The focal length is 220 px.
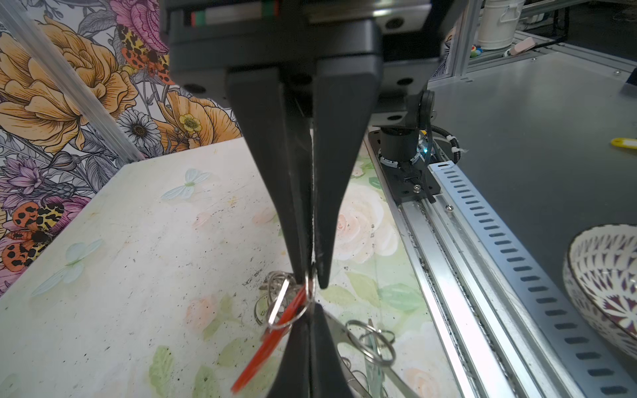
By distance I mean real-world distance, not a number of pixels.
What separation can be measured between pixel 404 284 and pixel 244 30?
0.282m

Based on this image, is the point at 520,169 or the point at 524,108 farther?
the point at 524,108

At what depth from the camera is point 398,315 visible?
0.246 metres

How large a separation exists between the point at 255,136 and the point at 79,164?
0.813 m

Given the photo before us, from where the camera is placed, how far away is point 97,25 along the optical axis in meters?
0.540

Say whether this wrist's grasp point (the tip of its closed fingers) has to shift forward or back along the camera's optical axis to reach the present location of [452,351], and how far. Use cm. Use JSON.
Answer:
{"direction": "forward", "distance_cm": 12.1}

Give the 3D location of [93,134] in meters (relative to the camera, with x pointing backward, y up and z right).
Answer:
(-0.658, 0.158, -0.638)

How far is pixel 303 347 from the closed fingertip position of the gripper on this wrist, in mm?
24

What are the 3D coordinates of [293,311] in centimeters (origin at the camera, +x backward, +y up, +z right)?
(-9.9, -5.0, -0.7)

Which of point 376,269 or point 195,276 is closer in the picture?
point 376,269

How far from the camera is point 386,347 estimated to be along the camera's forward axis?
0.219 meters

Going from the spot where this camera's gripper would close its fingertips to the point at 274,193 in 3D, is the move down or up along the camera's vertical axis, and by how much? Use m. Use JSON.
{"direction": "up", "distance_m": 0.050}

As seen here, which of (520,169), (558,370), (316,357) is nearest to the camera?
(316,357)

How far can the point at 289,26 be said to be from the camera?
65 mm

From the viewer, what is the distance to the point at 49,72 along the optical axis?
567mm

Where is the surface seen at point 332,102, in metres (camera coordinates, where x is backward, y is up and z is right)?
(-0.067, 0.025, 0.007)

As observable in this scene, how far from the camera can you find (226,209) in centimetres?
43.6

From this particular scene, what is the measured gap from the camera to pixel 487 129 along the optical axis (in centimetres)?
42.3

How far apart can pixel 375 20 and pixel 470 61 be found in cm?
78.1

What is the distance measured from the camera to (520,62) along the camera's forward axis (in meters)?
0.571

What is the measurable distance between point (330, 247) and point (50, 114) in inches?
33.08

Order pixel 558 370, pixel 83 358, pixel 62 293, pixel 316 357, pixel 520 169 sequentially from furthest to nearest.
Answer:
1. pixel 62 293
2. pixel 520 169
3. pixel 83 358
4. pixel 558 370
5. pixel 316 357

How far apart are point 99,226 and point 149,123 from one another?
342mm

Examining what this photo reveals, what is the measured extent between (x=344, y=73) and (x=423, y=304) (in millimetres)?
263

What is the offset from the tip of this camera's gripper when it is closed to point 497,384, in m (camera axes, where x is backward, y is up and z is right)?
(-0.100, -0.106, 0.163)

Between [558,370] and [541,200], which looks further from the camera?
[541,200]

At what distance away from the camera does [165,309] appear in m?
0.313
